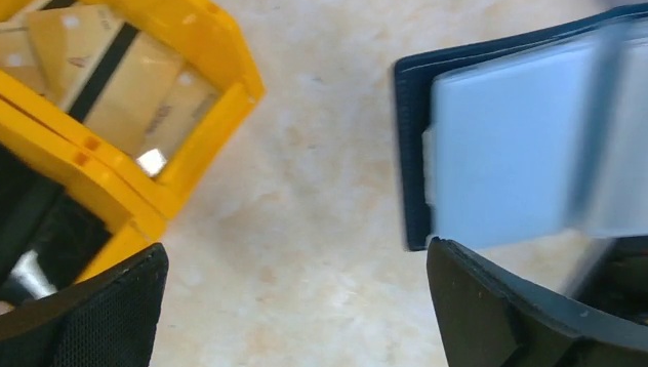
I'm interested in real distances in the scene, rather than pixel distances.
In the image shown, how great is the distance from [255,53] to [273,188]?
0.370 feet

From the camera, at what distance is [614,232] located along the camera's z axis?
0.660ft

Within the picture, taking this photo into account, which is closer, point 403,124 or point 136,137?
point 403,124

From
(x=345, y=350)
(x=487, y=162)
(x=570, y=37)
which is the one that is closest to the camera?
(x=570, y=37)

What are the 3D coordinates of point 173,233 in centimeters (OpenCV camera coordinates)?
(-10.8, 3.6, 31.3)

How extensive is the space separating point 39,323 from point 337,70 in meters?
0.345

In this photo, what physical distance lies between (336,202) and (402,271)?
81 millimetres

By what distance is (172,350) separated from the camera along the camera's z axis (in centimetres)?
29.7

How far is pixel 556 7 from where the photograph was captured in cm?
51.7

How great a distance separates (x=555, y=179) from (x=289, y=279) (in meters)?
0.206

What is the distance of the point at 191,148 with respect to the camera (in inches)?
11.19

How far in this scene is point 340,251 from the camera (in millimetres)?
358

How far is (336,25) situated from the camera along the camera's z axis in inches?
15.76

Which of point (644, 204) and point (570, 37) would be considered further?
point (644, 204)

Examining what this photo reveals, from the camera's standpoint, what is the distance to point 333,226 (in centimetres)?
36.0

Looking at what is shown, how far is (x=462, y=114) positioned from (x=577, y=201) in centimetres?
7.4

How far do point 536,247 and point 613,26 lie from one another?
0.320 metres

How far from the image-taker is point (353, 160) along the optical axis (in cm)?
37.9

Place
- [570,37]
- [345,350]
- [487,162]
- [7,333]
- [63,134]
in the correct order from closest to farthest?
1. [7,333]
2. [570,37]
3. [487,162]
4. [63,134]
5. [345,350]

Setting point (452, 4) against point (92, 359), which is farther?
point (452, 4)

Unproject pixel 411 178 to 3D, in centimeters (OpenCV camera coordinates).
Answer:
(3.7, -0.2, 19.0)

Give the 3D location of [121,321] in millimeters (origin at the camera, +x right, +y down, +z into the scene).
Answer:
(-49, 33, 103)

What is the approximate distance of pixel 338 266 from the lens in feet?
1.165
